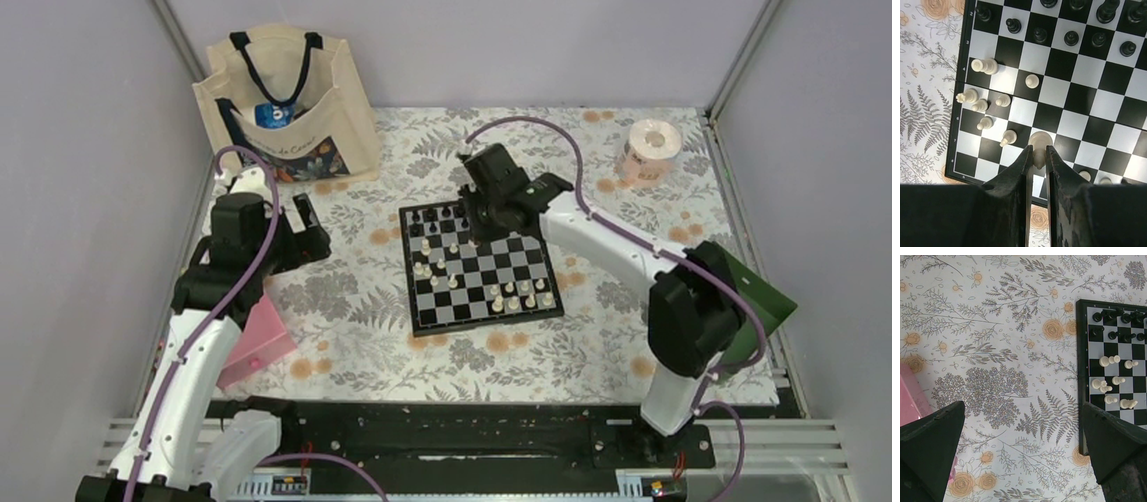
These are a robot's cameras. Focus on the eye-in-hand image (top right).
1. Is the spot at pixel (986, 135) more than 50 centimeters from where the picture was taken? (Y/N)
N
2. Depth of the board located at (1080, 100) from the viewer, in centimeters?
Close to 23.1 centimeters.
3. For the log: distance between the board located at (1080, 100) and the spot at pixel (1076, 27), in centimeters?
Estimated: 8.0 centimeters.
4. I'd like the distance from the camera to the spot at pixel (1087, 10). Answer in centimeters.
Its depth is about 20.8 centimeters.
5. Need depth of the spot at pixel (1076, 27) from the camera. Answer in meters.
It's 0.214 meters away.
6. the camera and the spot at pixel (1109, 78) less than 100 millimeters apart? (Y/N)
N
